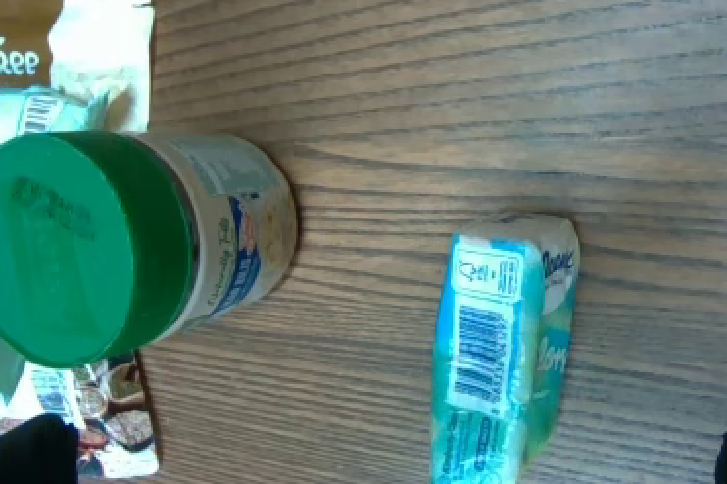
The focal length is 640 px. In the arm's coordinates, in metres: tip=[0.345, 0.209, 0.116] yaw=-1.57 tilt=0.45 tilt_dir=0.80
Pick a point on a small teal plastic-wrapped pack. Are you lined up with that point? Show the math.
Small teal plastic-wrapped pack: at (502, 361)
Spot straight below the gripper: (507, 324)
Error right in the image ~ -0.001 m
Error up in the image ~ -0.010 m
Image right, in the arm's axes = (cos(yaw), sin(yaw)) = (cos(-1.57), sin(-1.57)) = (0.001, -1.000)
Image up, in the arm's axes = (-sin(yaw), cos(yaw)) = (1.000, 0.001)
Move = error right * image right + error up * image up = -0.001 * (0.001, -1.000) + (-0.010) * (1.000, 0.001) = (-0.010, 0.001) m
Target = tip + move = (0.345, 0.209) + (-0.010, 0.001) = (0.335, 0.210) m
Length of the move = sqrt((-0.010)**2 + 0.001**2) = 0.010 m
Lined up (within 0.02 m)? 0.010 < 0.02, so yes
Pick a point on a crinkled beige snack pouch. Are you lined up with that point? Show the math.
Crinkled beige snack pouch: at (10, 48)
Spot straight below the gripper: (507, 324)
Error right in the image ~ -0.219 m
Error up in the image ~ 0.085 m
Image right, in the arm's axes = (cos(yaw), sin(yaw)) = (cos(-1.57), sin(-1.57)) = (0.001, -1.000)
Image up, in the arm's axes = (-sin(yaw), cos(yaw)) = (1.000, 0.001)
Move = error right * image right + error up * image up = -0.219 * (0.001, -1.000) + 0.085 * (1.000, 0.001) = (0.085, 0.219) m
Target = tip + move = (0.345, 0.209) + (0.085, 0.219) = (0.430, 0.428) m
Length of the move = sqrt(0.085**2 + 0.219**2) = 0.235 m
Lined up (within 0.02 m)? 0.235 >= 0.02, so no
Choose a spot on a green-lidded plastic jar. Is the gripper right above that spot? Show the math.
Green-lidded plastic jar: at (89, 251)
Spot straight below the gripper: (507, 324)
Error right in the image ~ -0.106 m
Error up in the image ~ 0.017 m
Image right, in the arm's axes = (cos(yaw), sin(yaw)) = (cos(-1.57), sin(-1.57)) = (0.001, -1.000)
Image up, in the arm's axes = (-sin(yaw), cos(yaw)) = (1.000, 0.001)
Move = error right * image right + error up * image up = -0.106 * (0.001, -1.000) + 0.017 * (1.000, 0.001) = (0.017, 0.106) m
Target = tip + move = (0.345, 0.209) + (0.017, 0.106) = (0.362, 0.315) m
Length of the move = sqrt(0.017**2 + 0.106**2) = 0.107 m
Lined up (within 0.02 m)? 0.107 >= 0.02, so no
